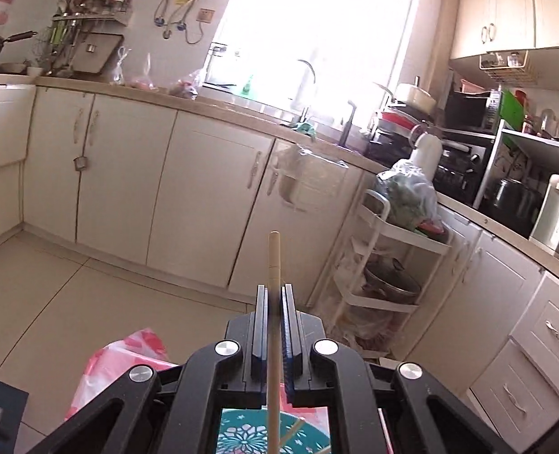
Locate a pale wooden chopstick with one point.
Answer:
(273,261)

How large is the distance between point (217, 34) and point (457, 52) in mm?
1473

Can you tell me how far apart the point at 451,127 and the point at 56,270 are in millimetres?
2094

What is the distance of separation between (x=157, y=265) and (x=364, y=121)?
1407 millimetres

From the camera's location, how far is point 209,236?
107.0 cm

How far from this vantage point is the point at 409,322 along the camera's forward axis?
3.394 feet

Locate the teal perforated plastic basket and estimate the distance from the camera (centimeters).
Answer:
(298, 443), 17.7 centimeters

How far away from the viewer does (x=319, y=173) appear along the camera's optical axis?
872mm

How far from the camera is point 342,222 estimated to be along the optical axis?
1101mm

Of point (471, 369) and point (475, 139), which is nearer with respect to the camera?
point (471, 369)

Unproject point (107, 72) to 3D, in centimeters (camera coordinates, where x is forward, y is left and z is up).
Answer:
(111.4, 92.8, 84.4)

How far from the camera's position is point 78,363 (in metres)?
0.61

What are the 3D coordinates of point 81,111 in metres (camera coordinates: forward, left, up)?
(0.810, 0.773, 0.455)

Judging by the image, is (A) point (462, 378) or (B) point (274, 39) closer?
(A) point (462, 378)

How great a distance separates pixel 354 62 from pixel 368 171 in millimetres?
872

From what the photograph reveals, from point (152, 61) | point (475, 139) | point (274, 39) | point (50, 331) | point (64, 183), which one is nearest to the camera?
point (50, 331)

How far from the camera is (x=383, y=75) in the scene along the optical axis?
57.66 inches

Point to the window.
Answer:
[316,13]

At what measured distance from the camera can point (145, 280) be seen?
1.11m

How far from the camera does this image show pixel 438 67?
1313mm
